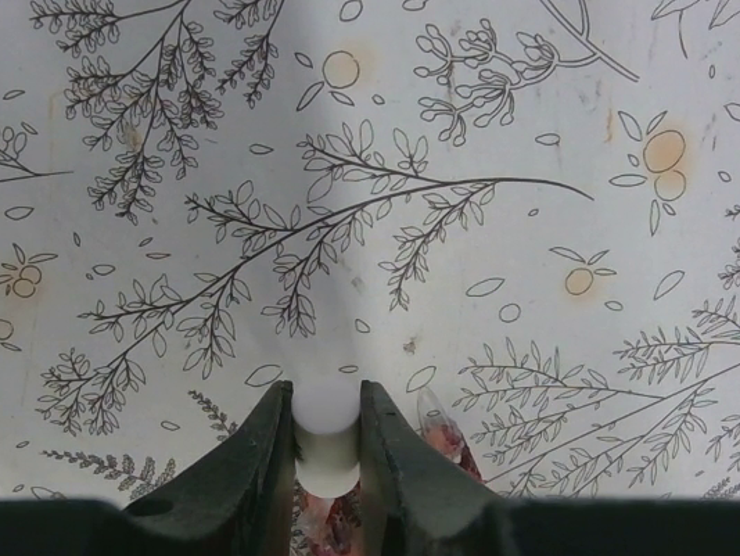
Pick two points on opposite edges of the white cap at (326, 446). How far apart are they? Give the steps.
Actual span ≈ 2.8 cm
Edges: (326, 377), (326, 497)
Apparent span = 497 - 377 = 120 px
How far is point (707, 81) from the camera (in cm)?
16.3
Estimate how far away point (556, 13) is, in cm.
15.2
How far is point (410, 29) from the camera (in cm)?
14.8
